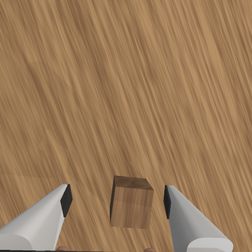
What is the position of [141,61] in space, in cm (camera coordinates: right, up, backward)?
(1.3, 5.2, -14.1)

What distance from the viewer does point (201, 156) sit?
14.7 centimetres

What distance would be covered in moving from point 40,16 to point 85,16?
3.4 cm

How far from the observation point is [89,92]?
0.137m

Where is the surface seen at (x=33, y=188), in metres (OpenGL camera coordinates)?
(-0.069, -0.047, -0.134)

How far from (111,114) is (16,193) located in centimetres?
9.2

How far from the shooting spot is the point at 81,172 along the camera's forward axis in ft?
0.450

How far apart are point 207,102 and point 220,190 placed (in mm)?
75

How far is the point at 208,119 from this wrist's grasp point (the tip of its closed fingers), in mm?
95

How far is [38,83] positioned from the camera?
134 mm

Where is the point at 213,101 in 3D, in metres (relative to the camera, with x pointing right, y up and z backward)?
(0.074, 0.021, -0.148)

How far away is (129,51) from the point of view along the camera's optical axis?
14.0 centimetres

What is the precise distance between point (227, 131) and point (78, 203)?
13.5cm

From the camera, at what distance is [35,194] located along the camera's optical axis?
0.134m

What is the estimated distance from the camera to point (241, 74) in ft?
0.492

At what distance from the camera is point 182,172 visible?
14.5 cm

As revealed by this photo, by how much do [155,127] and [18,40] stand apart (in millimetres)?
123

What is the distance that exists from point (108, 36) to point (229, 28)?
0.103 metres

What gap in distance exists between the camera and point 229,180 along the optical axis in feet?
0.490
